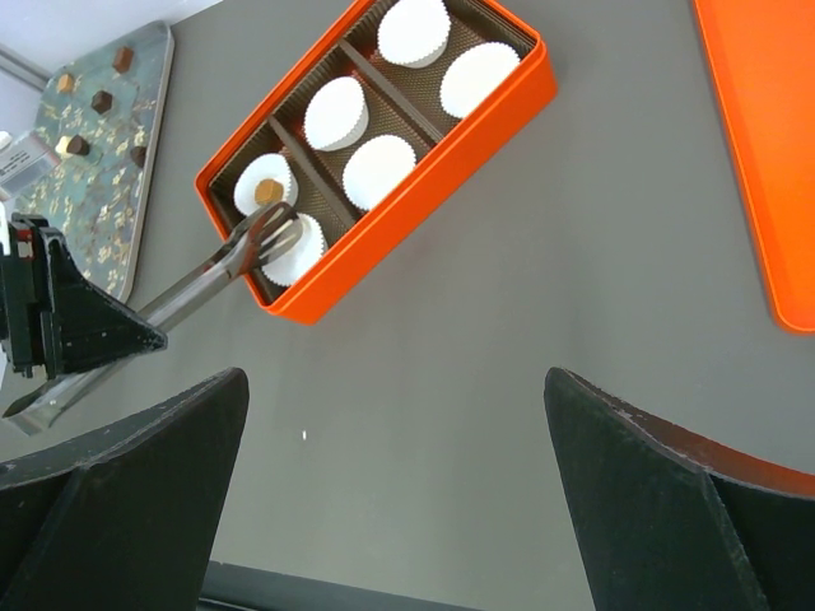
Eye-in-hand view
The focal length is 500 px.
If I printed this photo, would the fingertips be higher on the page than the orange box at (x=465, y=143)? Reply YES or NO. NO.
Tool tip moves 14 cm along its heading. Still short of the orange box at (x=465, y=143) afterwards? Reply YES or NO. YES.
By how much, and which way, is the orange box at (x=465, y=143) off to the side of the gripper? Right 5.1 cm.
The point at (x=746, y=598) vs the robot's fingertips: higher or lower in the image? Lower.
